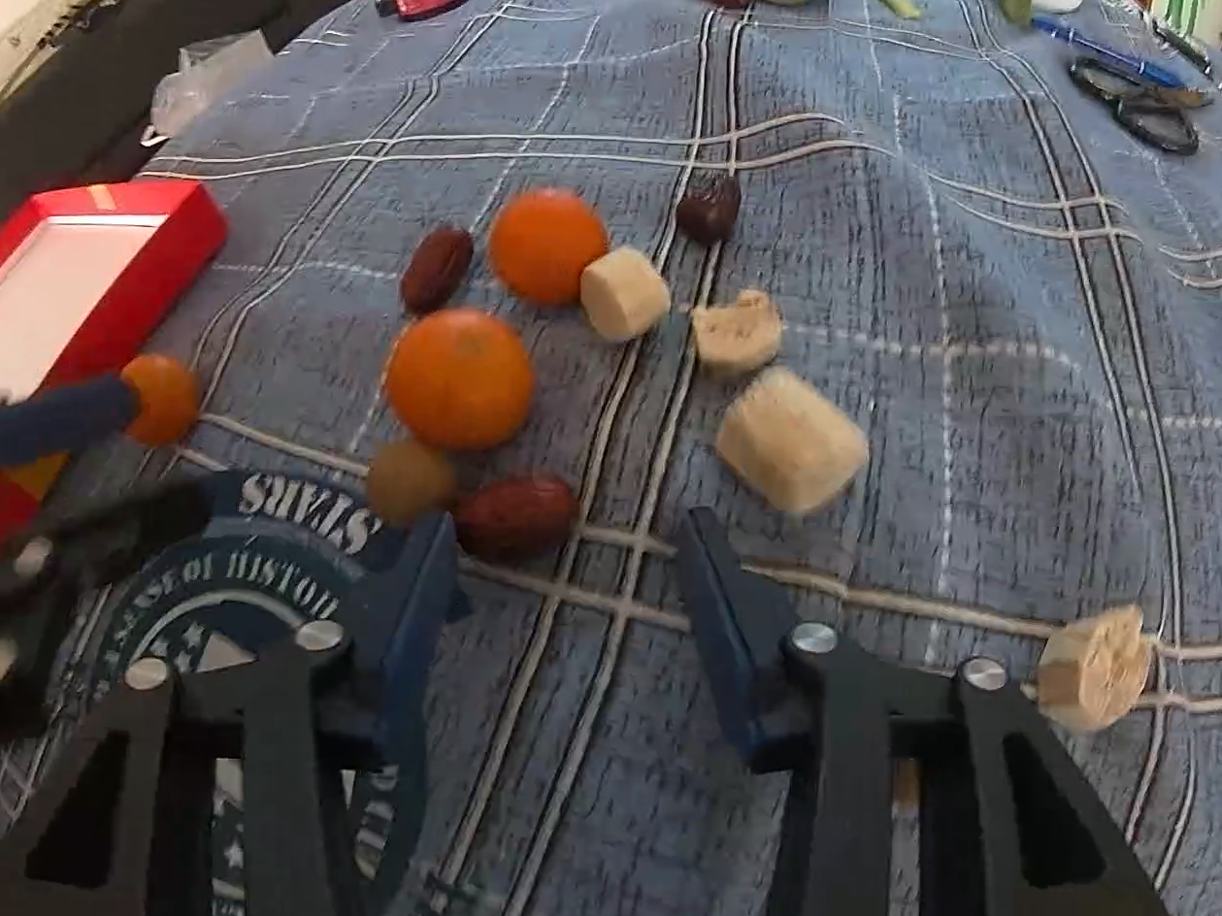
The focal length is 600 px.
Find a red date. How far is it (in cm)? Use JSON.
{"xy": [517, 517], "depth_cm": 11.9}
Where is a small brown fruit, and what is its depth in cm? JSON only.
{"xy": [411, 480], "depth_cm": 12.7}
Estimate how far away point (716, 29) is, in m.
0.226
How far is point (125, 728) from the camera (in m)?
0.048
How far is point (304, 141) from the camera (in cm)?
28.0
